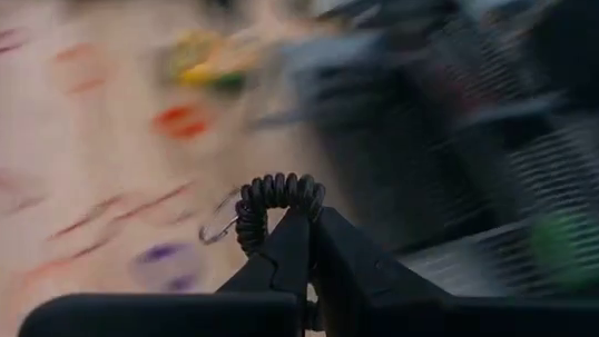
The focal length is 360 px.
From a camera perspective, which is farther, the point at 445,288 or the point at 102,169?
the point at 102,169

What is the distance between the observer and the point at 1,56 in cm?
41.4

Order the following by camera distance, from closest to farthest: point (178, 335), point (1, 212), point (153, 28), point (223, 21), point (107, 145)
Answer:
point (178, 335)
point (1, 212)
point (107, 145)
point (153, 28)
point (223, 21)

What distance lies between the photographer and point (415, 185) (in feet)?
1.043

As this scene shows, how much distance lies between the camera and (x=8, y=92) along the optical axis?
39.4 centimetres

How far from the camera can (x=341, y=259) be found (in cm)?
7.3

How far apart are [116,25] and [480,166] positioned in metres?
0.485

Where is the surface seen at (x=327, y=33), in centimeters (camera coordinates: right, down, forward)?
(4.6, -22.1, 58.9)

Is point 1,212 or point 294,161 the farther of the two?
point 294,161

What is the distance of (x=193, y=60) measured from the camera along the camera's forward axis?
1.485ft

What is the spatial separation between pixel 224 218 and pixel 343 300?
33.6 centimetres

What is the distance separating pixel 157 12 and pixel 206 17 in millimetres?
71

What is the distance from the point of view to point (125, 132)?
40.9 cm

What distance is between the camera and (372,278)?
66 mm

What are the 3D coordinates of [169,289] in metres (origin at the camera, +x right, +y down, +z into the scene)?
(-0.125, 0.117, 0.343)

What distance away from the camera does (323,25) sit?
59.7cm

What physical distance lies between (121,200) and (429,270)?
303 millimetres
